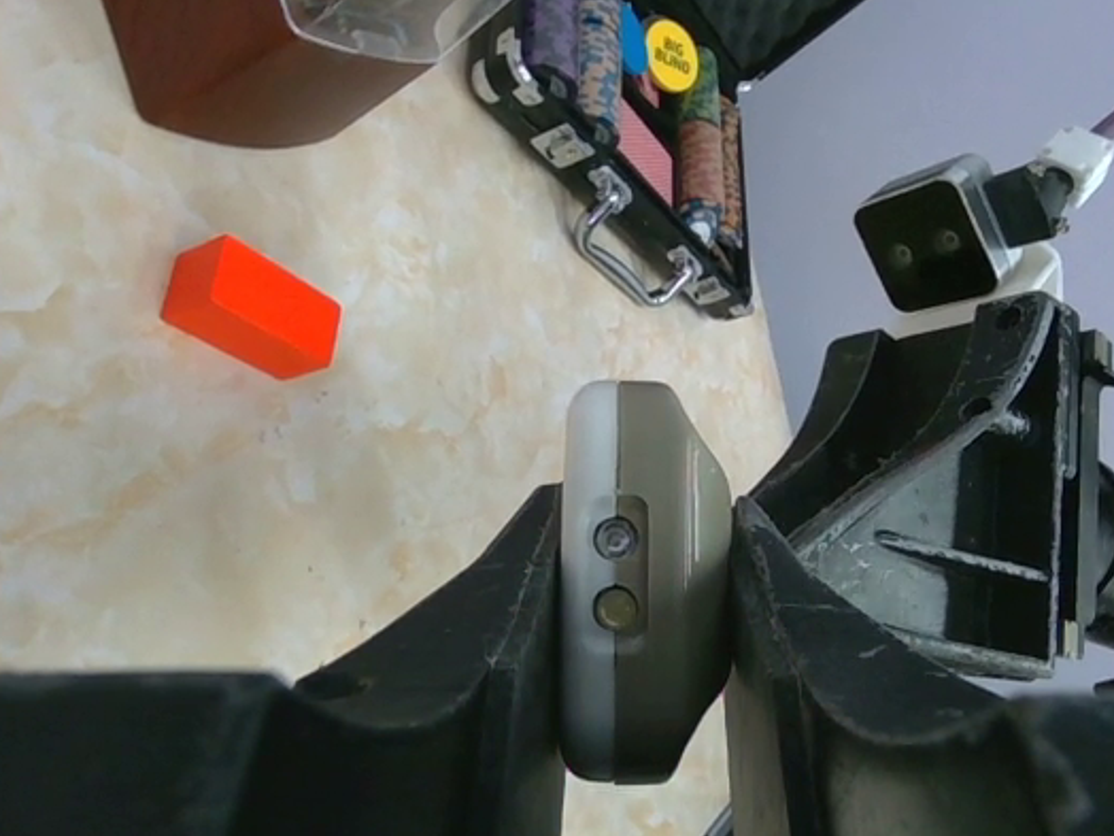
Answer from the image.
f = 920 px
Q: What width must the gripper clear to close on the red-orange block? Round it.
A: about 3 centimetres
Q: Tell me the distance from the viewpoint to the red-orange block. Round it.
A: about 29 centimetres
